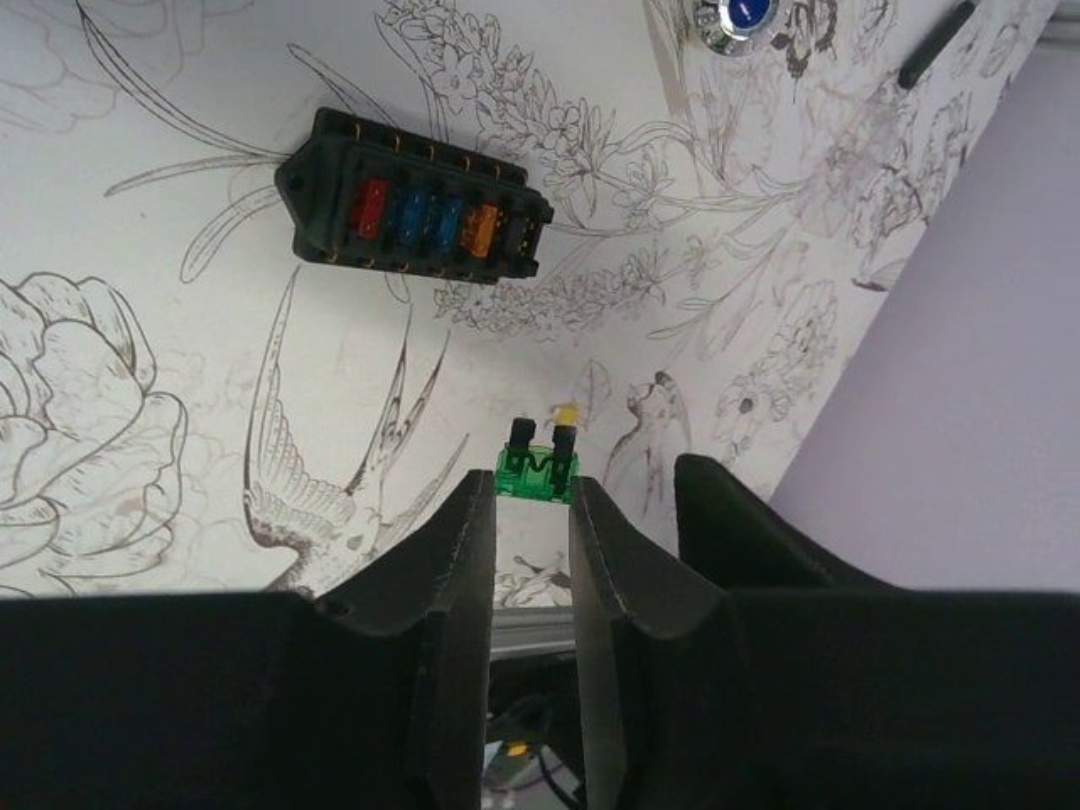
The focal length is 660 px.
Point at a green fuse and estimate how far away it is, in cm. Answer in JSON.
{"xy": [530, 471], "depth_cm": 14.5}
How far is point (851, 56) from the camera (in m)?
0.426
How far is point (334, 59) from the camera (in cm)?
21.9
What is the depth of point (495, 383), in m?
0.339
